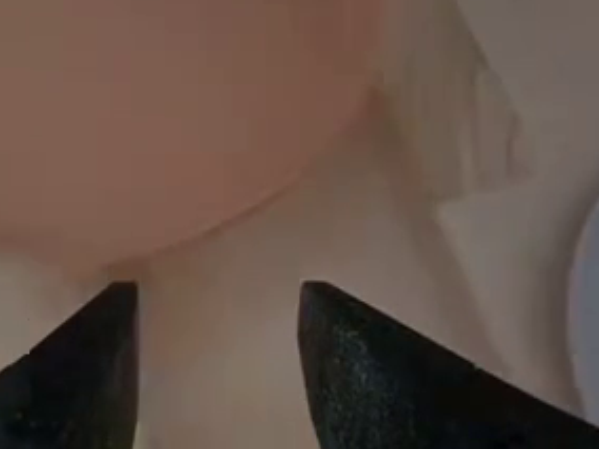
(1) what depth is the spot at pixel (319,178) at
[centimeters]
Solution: The camera is 29 centimeters from the spot at pixel (319,178).
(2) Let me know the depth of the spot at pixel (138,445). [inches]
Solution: Close to 10 inches.
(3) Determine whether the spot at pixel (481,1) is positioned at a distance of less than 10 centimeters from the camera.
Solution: no
